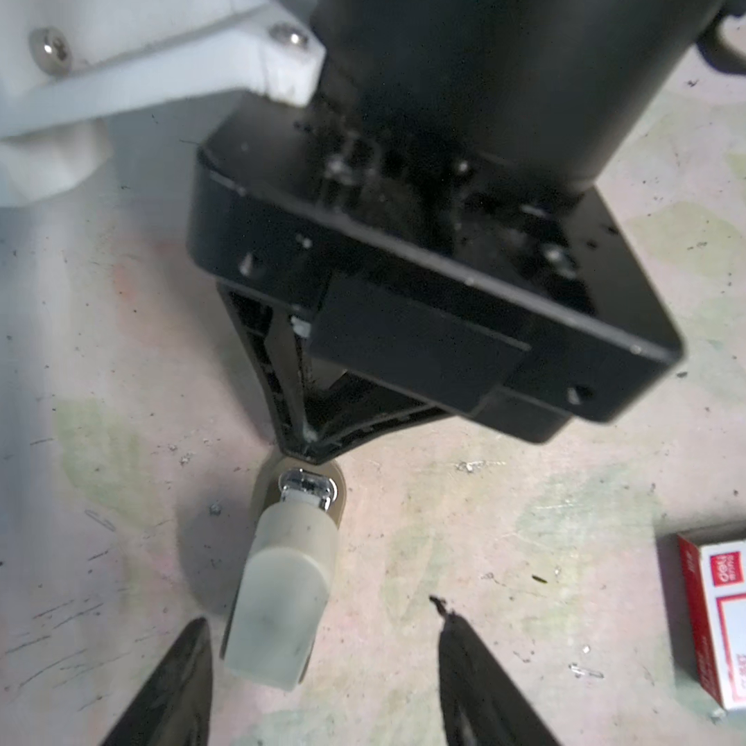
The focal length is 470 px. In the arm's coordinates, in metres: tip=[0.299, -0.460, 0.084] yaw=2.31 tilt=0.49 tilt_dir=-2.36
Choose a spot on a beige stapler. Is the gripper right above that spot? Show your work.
Beige stapler: pixel (280, 599)
Going straight down, the gripper lands at: (321, 582)
Gap right in the image ≈ -0.010 m
Gap up in the image ≈ -0.003 m
Image right, in the arm's axes = (cos(yaw), sin(yaw)) = (cos(2.31), sin(2.31)) = (-0.674, 0.739)
Image up, in the arm's axes = (-sin(yaw), cos(yaw)) = (-0.739, -0.674)
Move = gap right × image right + gap up × image up = -0.010 × (-0.674, 0.739) + (-0.003) × (-0.739, -0.674) = (0.009, -0.005) m
New position = tip + move = (0.299, -0.460) + (0.009, -0.005) = (0.308, -0.465) m
Distance to move = √(0.009² + (-0.005)²) = 0.010 m
Lined up (within 0.02 m)? 0.010 < 0.02, so yes
